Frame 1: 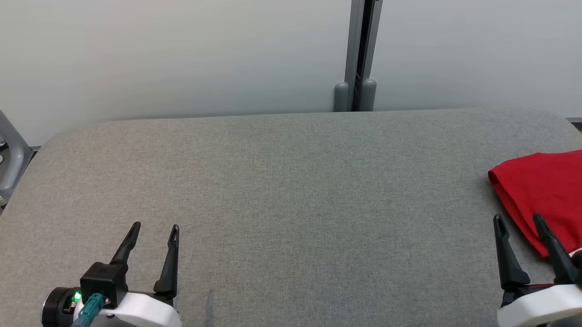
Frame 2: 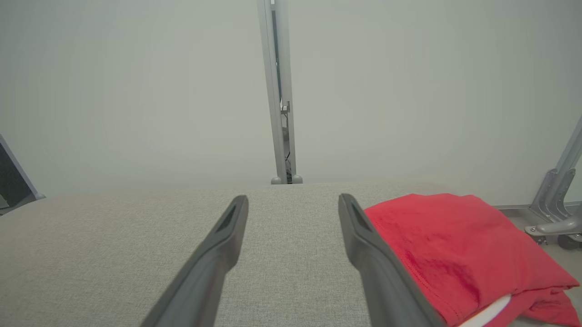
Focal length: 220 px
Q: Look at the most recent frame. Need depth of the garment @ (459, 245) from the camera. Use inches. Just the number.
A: 9.8
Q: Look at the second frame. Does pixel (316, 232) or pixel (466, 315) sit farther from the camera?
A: pixel (316, 232)
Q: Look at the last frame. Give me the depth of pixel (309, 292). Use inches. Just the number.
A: 10.5
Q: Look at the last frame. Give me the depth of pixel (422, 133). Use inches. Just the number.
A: 29.3
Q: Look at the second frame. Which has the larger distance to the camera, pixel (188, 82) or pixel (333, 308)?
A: pixel (188, 82)
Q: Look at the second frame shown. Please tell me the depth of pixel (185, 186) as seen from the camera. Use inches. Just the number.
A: 33.5
